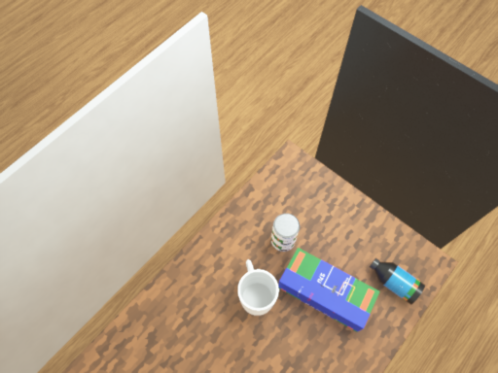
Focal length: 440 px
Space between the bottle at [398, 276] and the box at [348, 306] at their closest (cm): 4
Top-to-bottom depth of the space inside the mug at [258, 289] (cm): 11
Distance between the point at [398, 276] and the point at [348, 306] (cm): 15
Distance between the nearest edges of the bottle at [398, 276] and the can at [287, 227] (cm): 20
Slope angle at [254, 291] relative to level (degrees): 0
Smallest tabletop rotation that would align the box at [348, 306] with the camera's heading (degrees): 60
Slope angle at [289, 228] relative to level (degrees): 0
